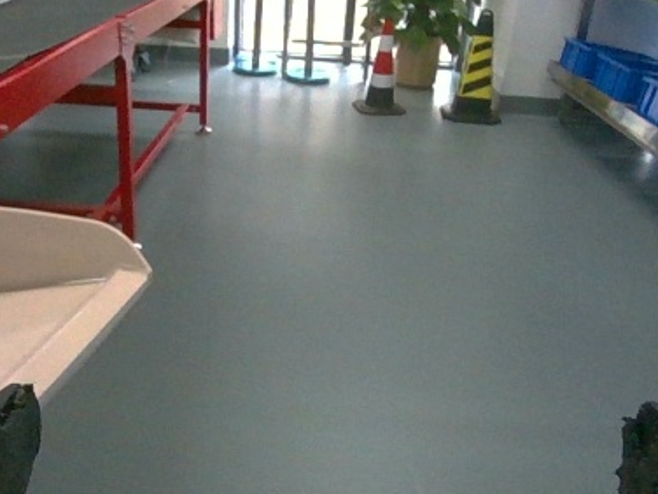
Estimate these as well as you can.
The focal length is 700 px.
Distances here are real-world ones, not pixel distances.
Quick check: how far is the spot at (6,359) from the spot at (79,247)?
3.2 in

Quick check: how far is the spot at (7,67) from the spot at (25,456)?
57.9 in

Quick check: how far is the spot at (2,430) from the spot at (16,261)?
12.9 in

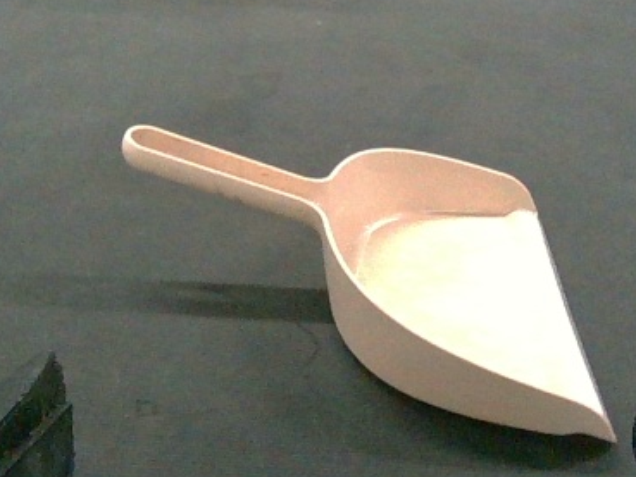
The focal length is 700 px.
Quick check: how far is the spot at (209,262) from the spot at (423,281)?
5.6 in

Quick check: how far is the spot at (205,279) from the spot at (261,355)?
3.2 in

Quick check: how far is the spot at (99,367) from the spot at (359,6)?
34.0 in

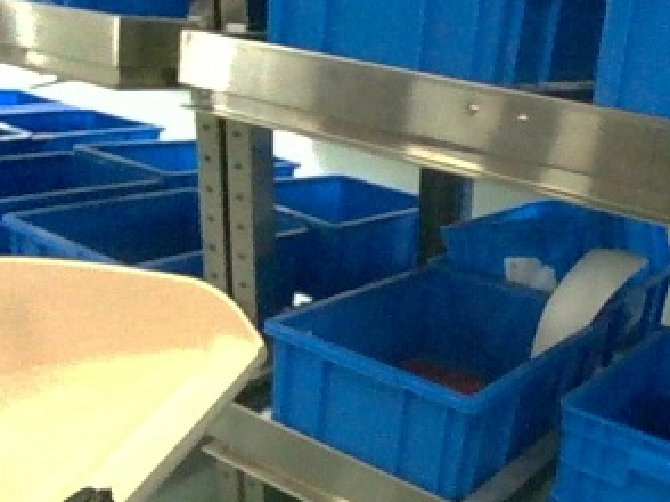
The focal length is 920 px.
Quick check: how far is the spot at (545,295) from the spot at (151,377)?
50.1 in

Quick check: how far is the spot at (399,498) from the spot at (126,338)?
35.5 in

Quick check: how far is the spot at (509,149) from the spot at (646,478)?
18.1 in

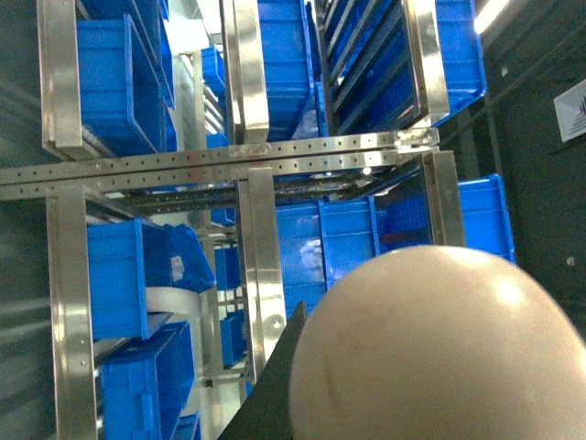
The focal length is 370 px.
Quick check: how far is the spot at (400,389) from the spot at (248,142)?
45.7 in

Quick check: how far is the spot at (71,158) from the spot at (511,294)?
54.4 in

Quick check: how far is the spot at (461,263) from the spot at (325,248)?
40.4 in

